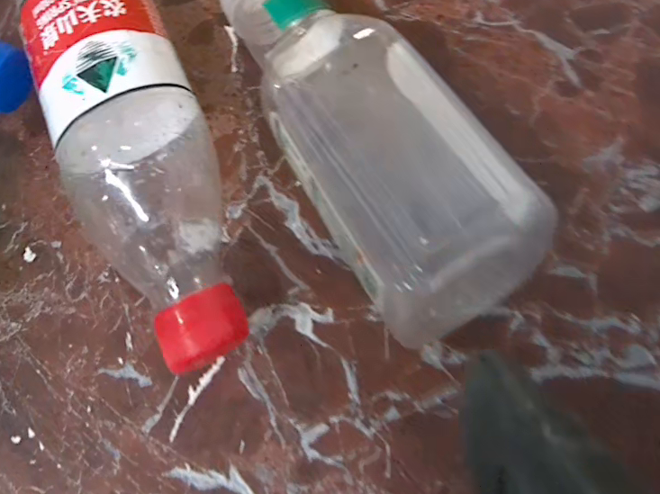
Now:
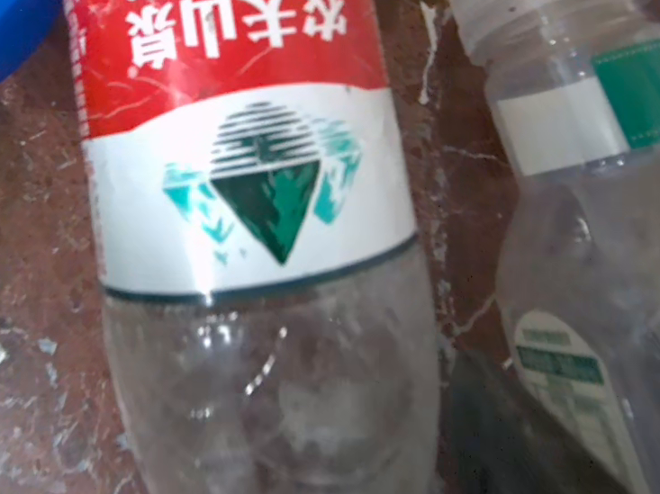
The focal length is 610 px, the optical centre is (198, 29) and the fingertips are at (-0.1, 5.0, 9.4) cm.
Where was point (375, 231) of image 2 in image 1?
[148, 77]
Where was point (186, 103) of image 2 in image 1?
[63, 52]
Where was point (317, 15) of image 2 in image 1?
[110, 9]
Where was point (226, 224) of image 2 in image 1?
[83, 87]
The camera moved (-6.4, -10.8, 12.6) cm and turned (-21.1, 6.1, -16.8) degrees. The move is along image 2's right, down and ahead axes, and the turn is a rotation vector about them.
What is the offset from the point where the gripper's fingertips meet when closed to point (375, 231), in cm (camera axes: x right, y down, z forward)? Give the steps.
Match in image 1: (148, 77)
Lens distortion: small
With the camera's turn undone = (148, 77) rotated by (21.1, -6.1, 16.8) degrees = (100, -179)
Disparity in y = -179 − 231 = -410 px
Pixels from centre = -179 − 29 = -208 px
Depth = (focal length × move down − pixels from centre × move ahead) / disparity = (610 × (-10.8) − (-208) × 12.6) / (-410) = (-6588 − (-2620.8)) / (-410) = -3967.2 / (-410) = 9.7 cm
Right of the camera ≈ 2.8 cm
Down from the camera ≈ 3.0 cm
From the fingertips = (right, down, depth) − fingertips = (2.8, 3.0, 9.7) − (-0.1, 5.0, 9.4) = (2.9, -2.0, 0.3) cm
If I closed now, would that point be between the fingertips? maybe
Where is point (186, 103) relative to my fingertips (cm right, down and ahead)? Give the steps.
Match in image 1: (63, 52)
Lens distortion: small
With the camera's turn undone = (63, 52) rotated by (21.1, -6.1, 16.8) degrees = (15, -236)
Disparity in y = -236 − 103 = -339 px
Pixels from centre = -236 − 29 = -265 px
Depth = (focal length × move down − pixels from centre × move ahead) / disparity = (610 × (-10.8) − (-265) × 12.6) / (-339) = (-6588 − (-3339)) / (-339) = -3249 / (-339) = 9.6 cm
Right of the camera = (x − centre x) × depth / focal length = (186 − 198) × 9.6 / 610 = -0.2 cm
Down from the camera = (y − centre y) × depth / focal length = (103 − 29) × 9.6 / 610 = 1.2 cm
From the fingertips = (right, down, depth) − fingertips = (-0.2, 1.2, 9.6) − (-0.1, 5.0, 9.4) = (-0.1, -3.8, 0.2) cm
If I closed now, would that point be between the fingertips? no
